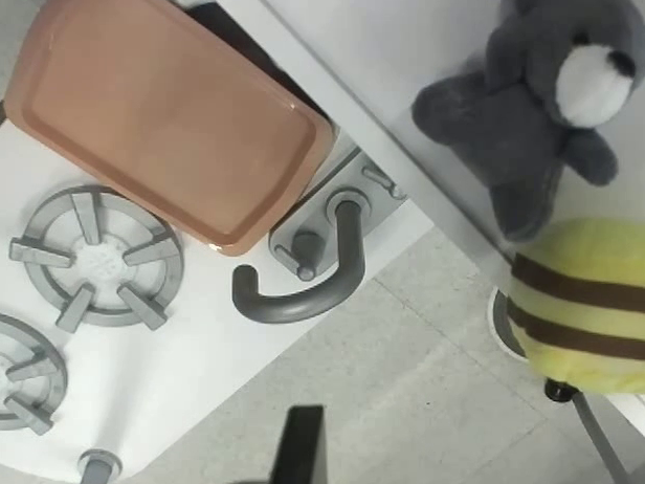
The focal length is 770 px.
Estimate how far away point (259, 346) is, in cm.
72.1
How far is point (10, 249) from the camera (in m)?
0.642
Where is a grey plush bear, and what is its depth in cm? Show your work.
Location: (513, 113)
Opposite edges: (487, 47), (616, 160)
Span in pixels = sqrt((616 - 487)**2 + (160 - 47)**2) = 171 px
Real span ~ 4.5 cm
Distance = focal length * real span / span in pixels = 770 * 4.5 / 171 = 20.3 cm
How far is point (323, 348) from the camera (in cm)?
126.2
